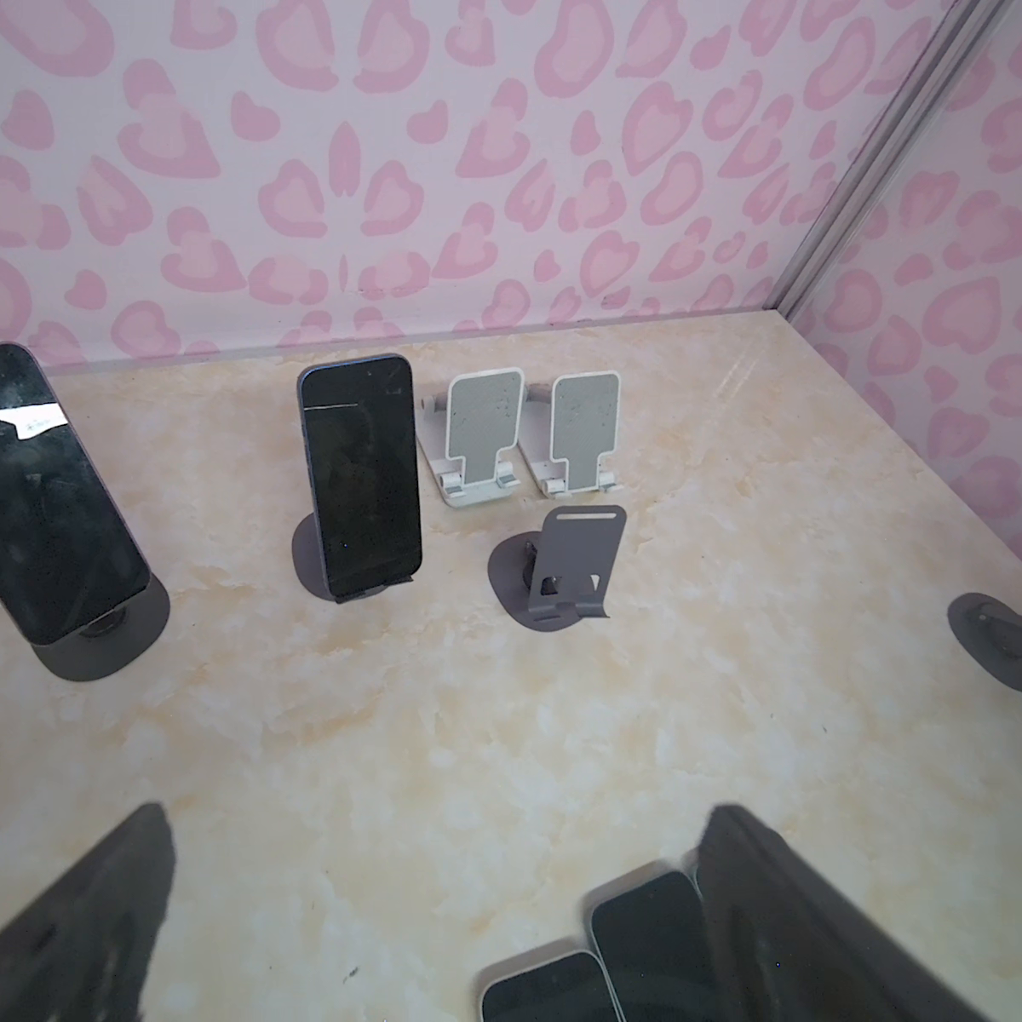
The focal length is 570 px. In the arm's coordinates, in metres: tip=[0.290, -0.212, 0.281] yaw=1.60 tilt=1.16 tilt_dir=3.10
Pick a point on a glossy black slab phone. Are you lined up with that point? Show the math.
Glossy black slab phone: at (10, 486)
Spot straight below the gripper: (351, 966)
Gap right in the image: about -0.201 m
Gap up in the image: about 0.186 m
Image right, in the arm's axes = (cos(yaw), sin(yaw)) = (cos(1.60), sin(1.60)) = (-0.029, 1.000)
Image up, in the arm's axes = (-sin(yaw), cos(yaw)) = (-1.000, -0.029)
Move = gap right * image right + gap up * image up = -0.201 * (-0.029, 1.000) + 0.186 * (-1.000, -0.029) = (-0.180, -0.206) m
Goal = tip + move = (0.290, -0.212) + (-0.180, -0.206) = (0.110, -0.418) m
Length of the move = sqrt((-0.180)^2 + (-0.206)^2) = 0.274 m
Lined up (within 0.02 m)? 0.274 >= 0.02, so no
